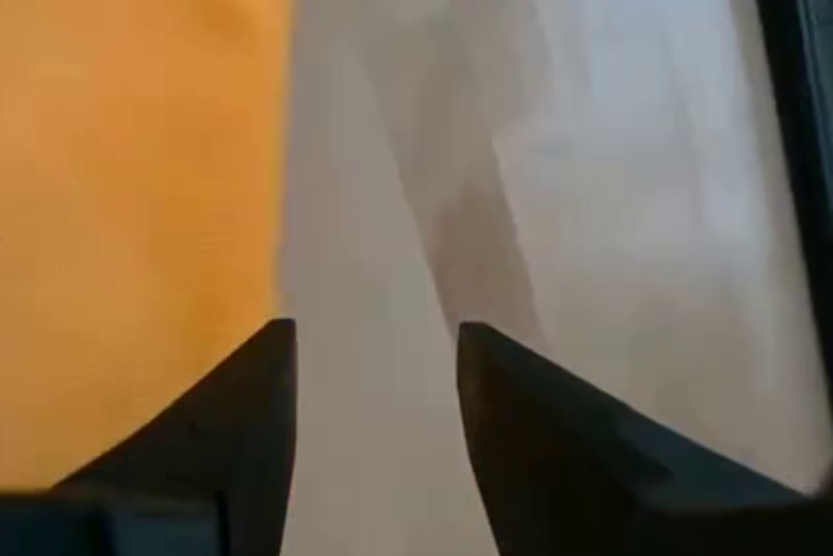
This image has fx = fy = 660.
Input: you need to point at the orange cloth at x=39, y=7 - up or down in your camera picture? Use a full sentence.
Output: Going by the hand-eye camera, the hand must shift toward the orange cloth at x=39, y=7 up.
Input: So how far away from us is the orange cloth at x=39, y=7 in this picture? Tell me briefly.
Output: The depth of the orange cloth at x=39, y=7 is 15.5 centimeters.
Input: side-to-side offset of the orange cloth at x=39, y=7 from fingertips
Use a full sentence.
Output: Laterally, the orange cloth at x=39, y=7 lies away from the gripper tips by 7.8 centimeters left.
